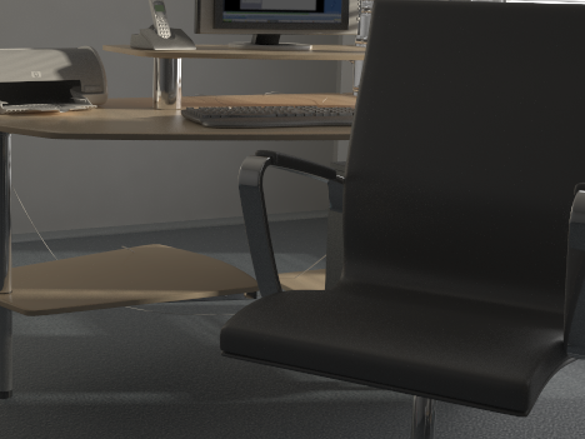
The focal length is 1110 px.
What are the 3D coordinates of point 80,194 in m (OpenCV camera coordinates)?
(-0.90, -0.11, 4.68)

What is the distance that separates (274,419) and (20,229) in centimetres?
213

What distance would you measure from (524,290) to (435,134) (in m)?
0.33

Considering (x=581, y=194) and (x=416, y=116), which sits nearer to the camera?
(x=581, y=194)

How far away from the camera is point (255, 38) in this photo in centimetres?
325

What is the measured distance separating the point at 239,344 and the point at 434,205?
533mm

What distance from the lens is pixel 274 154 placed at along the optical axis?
6.18 ft

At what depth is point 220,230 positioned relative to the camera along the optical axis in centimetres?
492

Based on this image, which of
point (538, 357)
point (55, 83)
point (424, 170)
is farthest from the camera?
point (55, 83)

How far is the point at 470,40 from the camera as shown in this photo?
210 cm

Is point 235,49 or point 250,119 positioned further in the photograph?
point 235,49

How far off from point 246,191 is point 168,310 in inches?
74.1

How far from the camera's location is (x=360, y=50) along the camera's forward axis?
326 centimetres

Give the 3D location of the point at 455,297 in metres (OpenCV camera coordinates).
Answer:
(0.30, 0.14, 2.11)

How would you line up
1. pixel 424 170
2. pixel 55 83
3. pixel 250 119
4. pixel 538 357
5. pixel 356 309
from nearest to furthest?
pixel 538 357, pixel 356 309, pixel 424 170, pixel 250 119, pixel 55 83

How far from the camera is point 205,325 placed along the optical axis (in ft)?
11.6

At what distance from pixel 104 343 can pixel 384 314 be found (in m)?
1.68

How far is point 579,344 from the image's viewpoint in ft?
5.73

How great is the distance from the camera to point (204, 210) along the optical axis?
5000 millimetres

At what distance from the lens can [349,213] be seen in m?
2.17

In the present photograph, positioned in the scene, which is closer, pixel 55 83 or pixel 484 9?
pixel 484 9

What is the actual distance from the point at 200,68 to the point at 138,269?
1947mm

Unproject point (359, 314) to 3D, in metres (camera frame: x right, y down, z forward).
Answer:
(0.11, 0.15, 1.80)
